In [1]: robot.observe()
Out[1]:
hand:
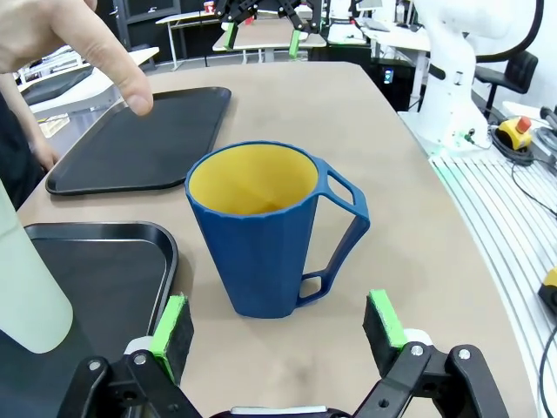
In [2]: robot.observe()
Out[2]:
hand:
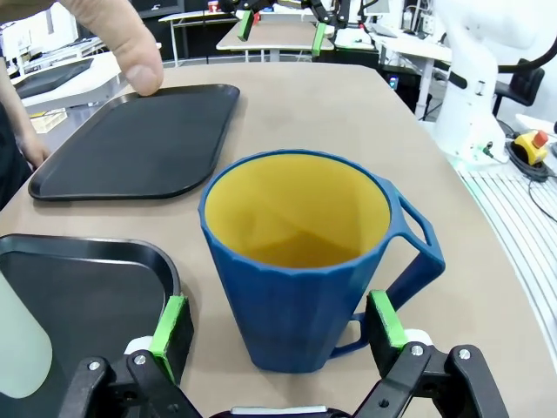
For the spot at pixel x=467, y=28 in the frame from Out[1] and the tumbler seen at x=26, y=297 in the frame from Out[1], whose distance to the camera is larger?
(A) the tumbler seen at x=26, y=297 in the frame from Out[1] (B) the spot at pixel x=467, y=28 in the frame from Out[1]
B
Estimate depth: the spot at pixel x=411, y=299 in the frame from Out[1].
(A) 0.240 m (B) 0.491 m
A
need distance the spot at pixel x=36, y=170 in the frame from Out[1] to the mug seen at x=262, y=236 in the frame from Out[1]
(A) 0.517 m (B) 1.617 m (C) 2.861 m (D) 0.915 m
A
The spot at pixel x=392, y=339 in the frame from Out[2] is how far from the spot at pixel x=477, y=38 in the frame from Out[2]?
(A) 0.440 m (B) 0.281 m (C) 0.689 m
C
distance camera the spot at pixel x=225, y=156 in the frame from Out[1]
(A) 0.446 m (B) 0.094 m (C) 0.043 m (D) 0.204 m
D
